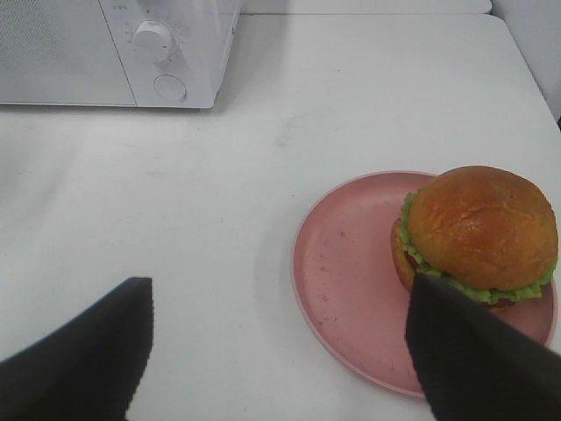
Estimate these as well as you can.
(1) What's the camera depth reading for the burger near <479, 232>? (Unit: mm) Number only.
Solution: 294
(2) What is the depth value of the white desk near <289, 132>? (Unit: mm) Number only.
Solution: 516
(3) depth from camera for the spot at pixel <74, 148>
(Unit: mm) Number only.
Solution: 512
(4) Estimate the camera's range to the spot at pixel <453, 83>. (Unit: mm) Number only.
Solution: 564
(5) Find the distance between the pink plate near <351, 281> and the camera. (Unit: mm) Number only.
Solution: 385
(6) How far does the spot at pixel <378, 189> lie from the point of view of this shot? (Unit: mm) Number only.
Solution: 432
